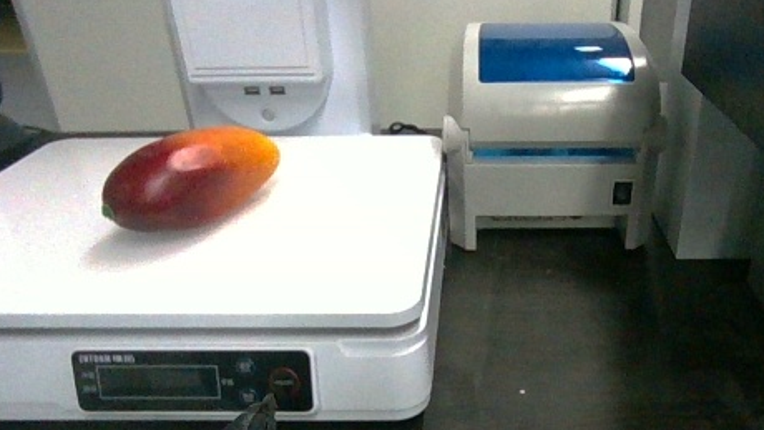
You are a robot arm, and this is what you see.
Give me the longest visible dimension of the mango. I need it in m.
0.11

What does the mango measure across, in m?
0.06

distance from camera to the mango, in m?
0.41

